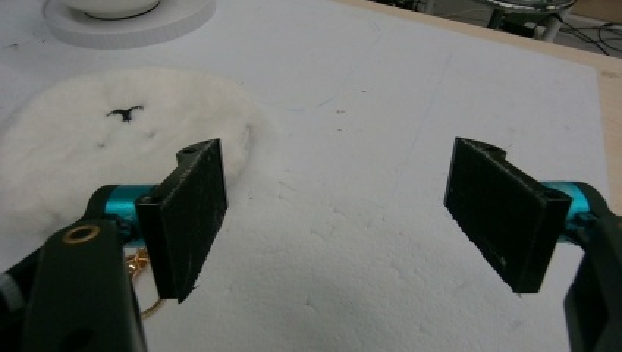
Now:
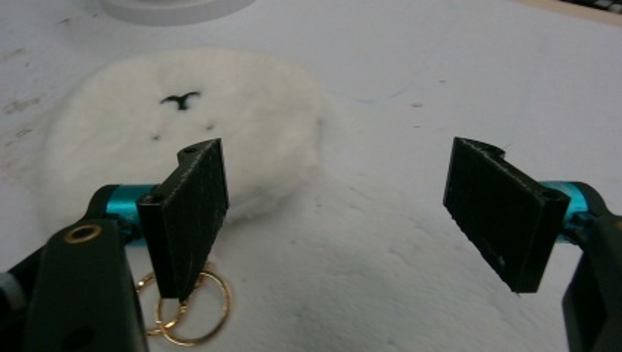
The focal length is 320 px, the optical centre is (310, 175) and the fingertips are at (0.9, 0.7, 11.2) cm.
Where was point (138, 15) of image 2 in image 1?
[87, 39]
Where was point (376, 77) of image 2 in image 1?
[305, 89]
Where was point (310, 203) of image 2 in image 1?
[243, 196]
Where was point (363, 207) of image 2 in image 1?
[289, 198]
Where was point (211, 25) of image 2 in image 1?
[156, 48]
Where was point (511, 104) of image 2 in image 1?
[420, 109]
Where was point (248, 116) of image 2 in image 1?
[186, 124]
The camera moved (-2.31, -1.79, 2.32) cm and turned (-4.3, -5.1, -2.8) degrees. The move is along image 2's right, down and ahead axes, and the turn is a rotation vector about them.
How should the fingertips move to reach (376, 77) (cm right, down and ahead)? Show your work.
In image 1: (305, 89)
Lens distortion: small
Without the rotation = (305, 89) rotated by (4.3, 5.1, 2.8) degrees = (339, 63)
Parallax in x = 339 - 376 = -37 px
Pixels from centre = 339 - 310 = 29 px
Depth = (focal length · move right - pixels from centre · move ahead) / parallax = (320 · (-2.31) - 29 · 2.32) / (-37) = (-739.2 - 67.28) / (-37) = -806.48 / (-37) = 21.8 cm
Right of the camera = (x - centre x) · depth / focal length = (376 - 310) · 21.8 / 320 = 4.5 cm
Down from the camera = (y - centre y) · depth / focal length = (77 - 175) · 21.8 / 320 = -6.7 cm
Offset = (right, down, depth) - fingertips = (4.5, -6.7, 21.8) - (0.9, 0.7, 11.2) = (3.6, -7.4, 10.6) cm
Is that point where the fingertips would close? no
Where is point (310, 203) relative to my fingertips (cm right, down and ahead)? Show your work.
In image 1: (243, 196)
Lens distortion: small
Without the rotation = (243, 196) rotated by (4.3, 5.1, 2.8) degrees = (272, 169)
Parallax in x = 272 - 310 = -38 px
Pixels from centre = 272 - 310 = -38 px
Depth = (focal length · move right - pixels from centre · move ahead) / parallax = (320 · (-2.31) - (-38) · 2.32) / (-38) = (-739.2 - (-88.16)) / (-38) = -651.04 / (-38) = 17.1 cm
Right of the camera = (x - centre x) · depth / focal length = (310 - 310) · 17.1 / 320 = 0.0 cm
Down from the camera = (y - centre y) · depth / focal length = (203 - 175) · 17.1 / 320 = 1.5 cm
Offset = (right, down, depth) - fingertips = (0.0, 1.5, 17.1) - (0.9, 0.7, 11.2) = (-0.9, 0.8, 5.9) cm
Is that point where the fingertips would close? no
